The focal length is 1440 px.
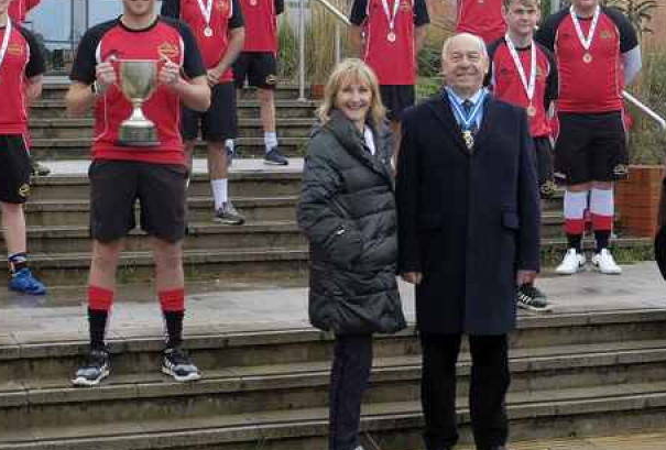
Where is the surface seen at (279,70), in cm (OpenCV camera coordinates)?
(-57, -162, 1512)

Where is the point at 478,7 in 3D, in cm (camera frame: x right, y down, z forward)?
(112, -169, 1106)

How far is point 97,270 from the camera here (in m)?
6.79

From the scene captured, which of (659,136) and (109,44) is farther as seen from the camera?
(659,136)

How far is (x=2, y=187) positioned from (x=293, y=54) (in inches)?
291

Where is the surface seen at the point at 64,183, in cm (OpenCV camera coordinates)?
(-184, -29, 1000)

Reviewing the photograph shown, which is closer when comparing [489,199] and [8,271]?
[489,199]

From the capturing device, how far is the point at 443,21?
17.3m

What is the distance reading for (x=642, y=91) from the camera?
43.3ft

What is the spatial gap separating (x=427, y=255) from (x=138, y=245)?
3.39 m

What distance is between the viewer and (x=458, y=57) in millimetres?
6510

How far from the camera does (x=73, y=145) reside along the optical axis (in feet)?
37.9

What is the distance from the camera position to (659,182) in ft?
35.6

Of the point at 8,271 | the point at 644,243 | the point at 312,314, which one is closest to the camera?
the point at 312,314

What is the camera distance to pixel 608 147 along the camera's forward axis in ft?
30.3

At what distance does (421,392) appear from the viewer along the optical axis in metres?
6.75

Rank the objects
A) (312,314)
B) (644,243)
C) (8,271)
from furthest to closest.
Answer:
(644,243), (8,271), (312,314)

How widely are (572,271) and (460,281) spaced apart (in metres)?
3.34

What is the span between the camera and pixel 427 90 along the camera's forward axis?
48.0ft

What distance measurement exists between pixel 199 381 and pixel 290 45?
29.9 ft

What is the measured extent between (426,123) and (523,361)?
160cm

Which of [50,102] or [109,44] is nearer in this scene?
[109,44]

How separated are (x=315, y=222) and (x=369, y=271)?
0.31m
